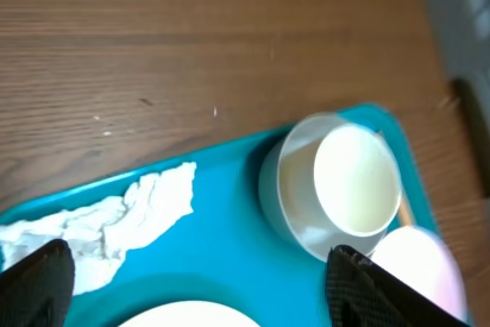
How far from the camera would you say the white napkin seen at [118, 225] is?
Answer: ~26.7 cm.
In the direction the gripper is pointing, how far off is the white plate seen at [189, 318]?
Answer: ~11.0 cm.
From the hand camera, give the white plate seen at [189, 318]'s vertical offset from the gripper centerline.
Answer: Down: 16.7 cm.
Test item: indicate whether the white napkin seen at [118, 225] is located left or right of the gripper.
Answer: Left.
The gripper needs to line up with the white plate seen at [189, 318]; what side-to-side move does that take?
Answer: Left: 0.8 cm.
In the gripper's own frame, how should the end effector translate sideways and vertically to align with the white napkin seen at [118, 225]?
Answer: Left: 5.7 cm; down: 10.8 cm.
